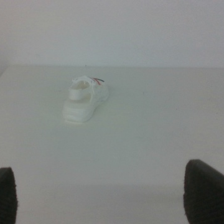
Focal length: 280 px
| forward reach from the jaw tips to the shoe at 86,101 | 34.7 cm |
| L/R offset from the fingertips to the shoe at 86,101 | left 1.5 cm |
